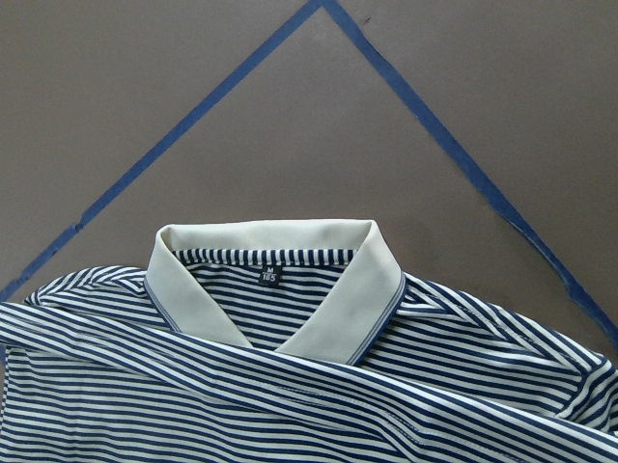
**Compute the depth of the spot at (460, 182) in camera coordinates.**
approx. 28.4 cm

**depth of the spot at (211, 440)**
approx. 29.5 cm

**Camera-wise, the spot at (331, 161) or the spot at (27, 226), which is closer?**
the spot at (331, 161)

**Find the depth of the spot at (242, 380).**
approx. 28.2 cm

